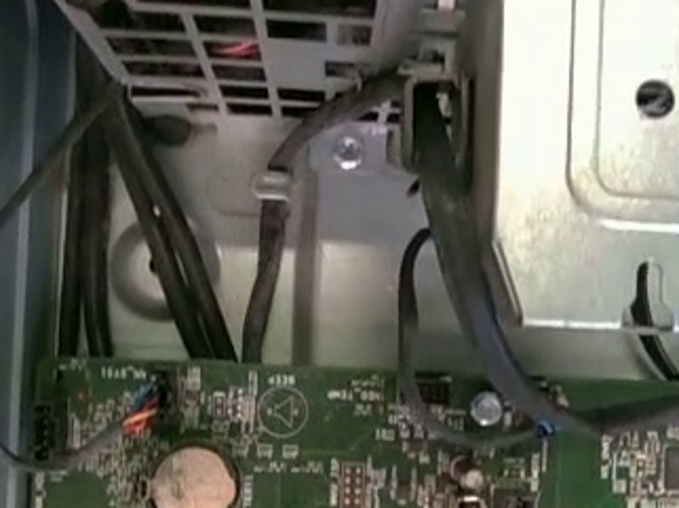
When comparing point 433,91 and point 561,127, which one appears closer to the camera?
point 561,127

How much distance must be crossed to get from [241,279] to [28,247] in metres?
0.054

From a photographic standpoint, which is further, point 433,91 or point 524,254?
point 433,91

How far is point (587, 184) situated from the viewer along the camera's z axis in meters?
0.129

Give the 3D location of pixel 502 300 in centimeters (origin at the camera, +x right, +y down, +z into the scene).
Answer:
(2.6, 0.7, 13.2)

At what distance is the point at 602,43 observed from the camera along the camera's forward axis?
0.431 feet

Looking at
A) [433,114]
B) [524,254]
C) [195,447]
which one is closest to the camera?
[524,254]

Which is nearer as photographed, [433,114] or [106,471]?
[433,114]

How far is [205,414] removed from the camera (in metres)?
0.204

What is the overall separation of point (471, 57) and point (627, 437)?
0.110m

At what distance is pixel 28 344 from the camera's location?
20.2 cm

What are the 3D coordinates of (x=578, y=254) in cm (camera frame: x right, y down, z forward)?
(3.7, 0.0, 12.7)

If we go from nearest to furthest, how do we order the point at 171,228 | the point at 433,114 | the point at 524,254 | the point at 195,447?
the point at 524,254, the point at 433,114, the point at 195,447, the point at 171,228

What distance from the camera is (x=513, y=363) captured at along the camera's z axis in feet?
0.478

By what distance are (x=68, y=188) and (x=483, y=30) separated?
0.128m

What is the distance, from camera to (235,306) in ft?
0.734

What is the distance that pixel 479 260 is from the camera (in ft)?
0.450

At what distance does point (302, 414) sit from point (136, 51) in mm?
91

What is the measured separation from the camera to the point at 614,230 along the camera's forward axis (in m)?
0.128

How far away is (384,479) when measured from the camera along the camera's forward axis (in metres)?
0.203

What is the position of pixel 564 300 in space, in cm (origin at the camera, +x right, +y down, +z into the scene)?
(3.4, 0.7, 12.7)

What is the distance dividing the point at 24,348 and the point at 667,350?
0.164 metres
